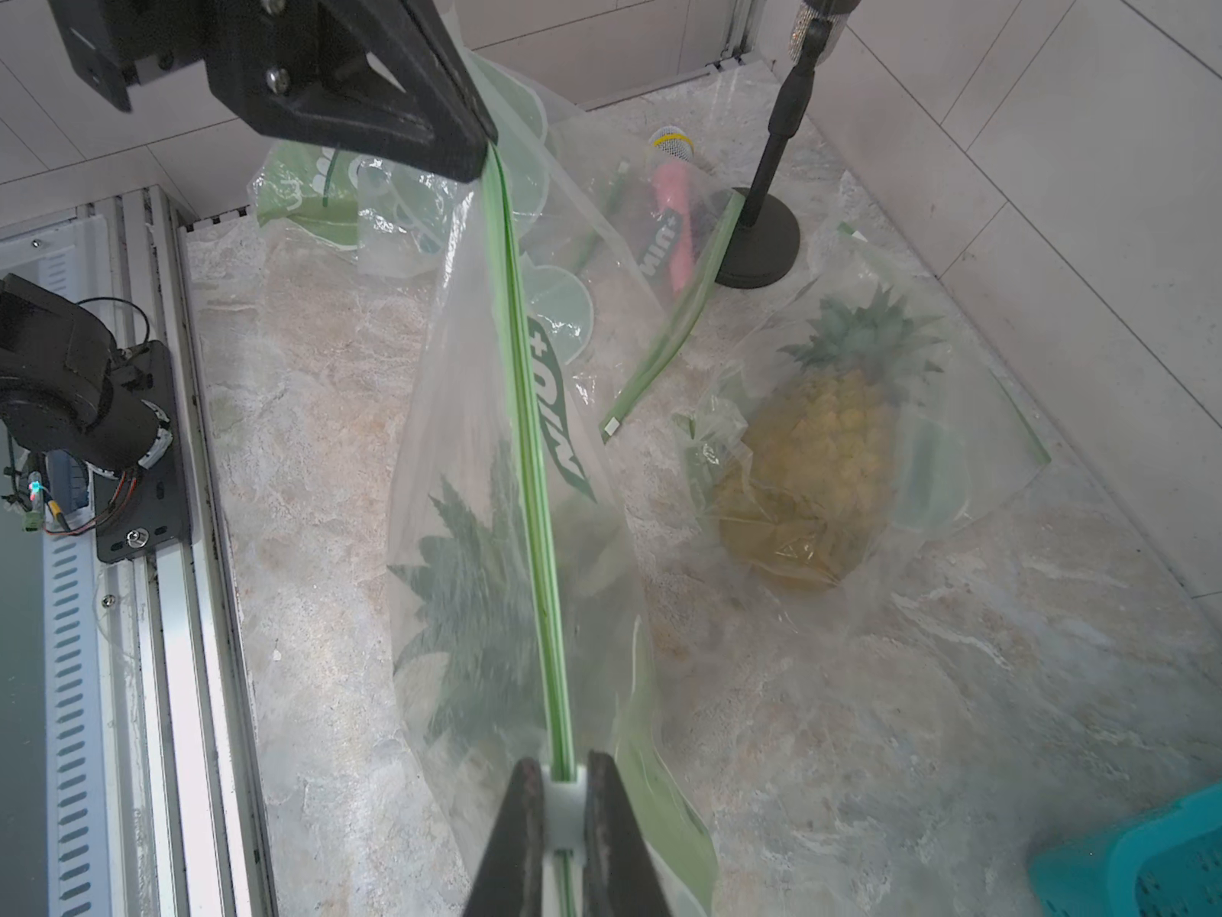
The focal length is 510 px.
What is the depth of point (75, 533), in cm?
42.8
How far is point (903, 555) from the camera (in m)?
0.42
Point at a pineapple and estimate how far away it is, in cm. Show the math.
Location: (803, 501)
Endpoints: (764, 403), (893, 465)
Span in pixels = sqrt((893 - 764)^2 + (465 - 403)^2) = 143 px
Real span: about 9.3 cm
Distance = focal length * real span / span in pixels = 510 * 9.3 / 143 = 33.2 cm
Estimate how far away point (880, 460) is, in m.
0.34
